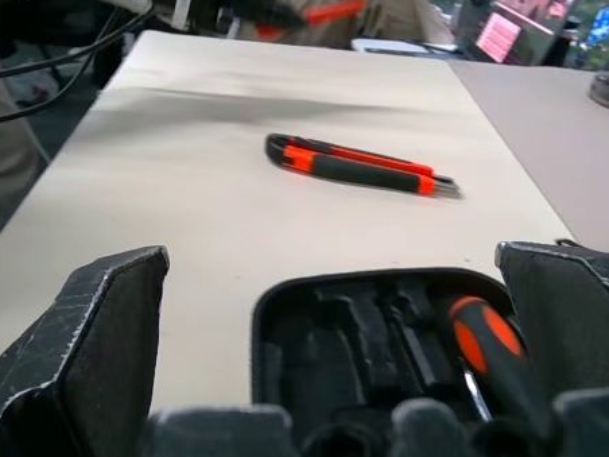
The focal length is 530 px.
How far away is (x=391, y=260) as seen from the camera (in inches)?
13.19

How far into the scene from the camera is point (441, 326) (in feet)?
0.887

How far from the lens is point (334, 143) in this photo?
0.462 metres

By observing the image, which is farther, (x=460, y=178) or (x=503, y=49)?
(x=503, y=49)

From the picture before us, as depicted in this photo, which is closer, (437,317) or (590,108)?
(437,317)

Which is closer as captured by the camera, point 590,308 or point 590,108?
point 590,308

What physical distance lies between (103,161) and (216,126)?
0.105 meters

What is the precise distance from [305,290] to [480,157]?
0.898 feet

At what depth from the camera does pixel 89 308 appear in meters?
0.067

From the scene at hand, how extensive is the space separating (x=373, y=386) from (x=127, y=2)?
350 millimetres

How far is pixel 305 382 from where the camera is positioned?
24.1 cm

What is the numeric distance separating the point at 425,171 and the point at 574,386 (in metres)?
0.349

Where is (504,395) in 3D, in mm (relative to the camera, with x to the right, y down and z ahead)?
(86, 72, 227)

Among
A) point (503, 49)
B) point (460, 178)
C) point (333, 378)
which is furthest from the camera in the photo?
point (503, 49)

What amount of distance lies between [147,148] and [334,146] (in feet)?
0.479

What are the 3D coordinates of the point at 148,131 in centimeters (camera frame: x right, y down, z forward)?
(-12.7, -7.9, 43.7)

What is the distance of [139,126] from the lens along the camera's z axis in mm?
443

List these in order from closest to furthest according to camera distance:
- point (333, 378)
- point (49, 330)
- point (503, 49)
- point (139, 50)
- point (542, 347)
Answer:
1. point (49, 330)
2. point (542, 347)
3. point (333, 378)
4. point (139, 50)
5. point (503, 49)

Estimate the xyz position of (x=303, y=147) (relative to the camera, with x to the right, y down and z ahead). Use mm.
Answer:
(-1, -63, 416)

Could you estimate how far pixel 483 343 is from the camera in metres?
0.249

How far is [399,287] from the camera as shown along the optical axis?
0.923 feet

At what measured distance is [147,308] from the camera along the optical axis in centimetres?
8.9
